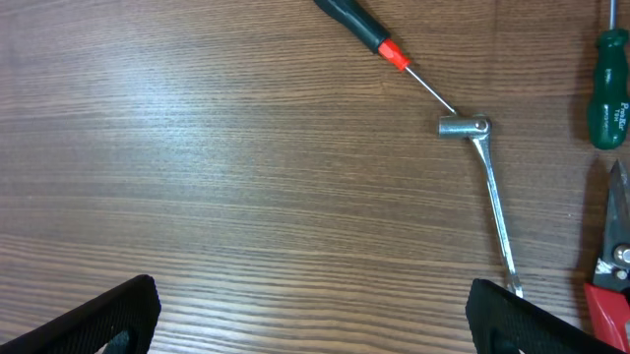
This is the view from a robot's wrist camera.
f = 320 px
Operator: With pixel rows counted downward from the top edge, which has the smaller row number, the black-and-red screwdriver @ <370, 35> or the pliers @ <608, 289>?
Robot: the black-and-red screwdriver
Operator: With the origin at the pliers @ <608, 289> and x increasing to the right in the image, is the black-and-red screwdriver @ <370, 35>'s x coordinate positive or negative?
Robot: negative
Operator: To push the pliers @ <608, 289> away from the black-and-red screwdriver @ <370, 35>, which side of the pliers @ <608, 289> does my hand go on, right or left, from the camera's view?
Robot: left
